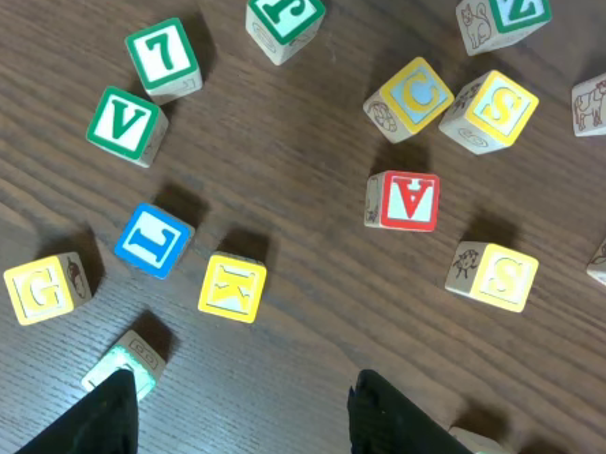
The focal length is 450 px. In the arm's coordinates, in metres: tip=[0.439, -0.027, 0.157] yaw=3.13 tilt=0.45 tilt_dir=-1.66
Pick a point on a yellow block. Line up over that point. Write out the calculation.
Yellow block: at (235, 274)
Going straight down, the gripper lands at: (228, 302)
Offset right in the picture ≈ 0.003 m
Offset up in the picture ≈ 0.015 m
Picture right, in the arm's axes = (cos(yaw), sin(yaw)) = (cos(3.13), sin(3.13)) = (-1.000, 0.012)
Picture up, in the arm's axes = (-sin(yaw), cos(yaw)) = (-0.012, -1.000)
Move = offset right × picture right + offset up × picture up = 0.003 × (-1.000, 0.012) + 0.015 × (-0.012, -1.000) = (-0.003, -0.015) m
Target = tip + move = (0.439, -0.027) + (-0.003, -0.015) = (0.436, -0.042) m
Distance to move = √((-0.003)² + (-0.015)²) = 0.015 m
Lined up to begin with (within 0.02 m)? 0.015 < 0.02, so yes
